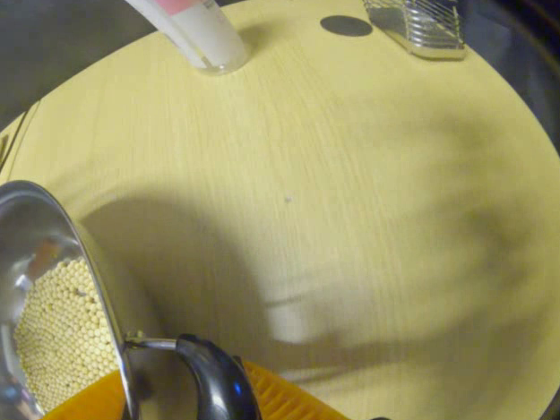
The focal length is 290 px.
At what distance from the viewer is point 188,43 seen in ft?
0.691

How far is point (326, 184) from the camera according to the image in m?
0.198

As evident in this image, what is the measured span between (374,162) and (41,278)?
0.988 feet

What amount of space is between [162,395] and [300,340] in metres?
0.091

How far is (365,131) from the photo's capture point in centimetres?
20.7

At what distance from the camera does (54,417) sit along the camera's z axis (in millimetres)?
51

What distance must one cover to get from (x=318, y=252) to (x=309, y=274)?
16 mm

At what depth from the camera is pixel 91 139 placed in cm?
27.7

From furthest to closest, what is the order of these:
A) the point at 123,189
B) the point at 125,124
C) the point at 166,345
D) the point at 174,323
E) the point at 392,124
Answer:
the point at 125,124
the point at 123,189
the point at 392,124
the point at 174,323
the point at 166,345

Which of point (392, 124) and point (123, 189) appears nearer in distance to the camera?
point (392, 124)

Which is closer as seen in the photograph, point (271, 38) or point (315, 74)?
point (315, 74)

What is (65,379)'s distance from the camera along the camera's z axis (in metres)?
0.148

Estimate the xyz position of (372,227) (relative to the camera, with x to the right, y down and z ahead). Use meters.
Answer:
(0.061, 0.011, 0.181)

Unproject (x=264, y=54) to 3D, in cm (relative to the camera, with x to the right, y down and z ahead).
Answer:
(-0.1, -18.3, 26.0)

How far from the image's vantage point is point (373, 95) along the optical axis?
218 millimetres

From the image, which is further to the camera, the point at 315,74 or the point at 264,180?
the point at 315,74

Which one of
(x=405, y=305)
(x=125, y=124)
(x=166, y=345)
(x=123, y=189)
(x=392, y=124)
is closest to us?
(x=166, y=345)

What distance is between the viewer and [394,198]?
0.185 m

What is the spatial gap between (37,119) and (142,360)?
502 mm

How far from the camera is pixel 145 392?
0.086 meters

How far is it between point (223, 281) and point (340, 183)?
0.111 meters

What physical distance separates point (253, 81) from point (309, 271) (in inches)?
7.77

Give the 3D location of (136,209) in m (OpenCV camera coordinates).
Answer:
(-0.121, -0.003, 0.223)
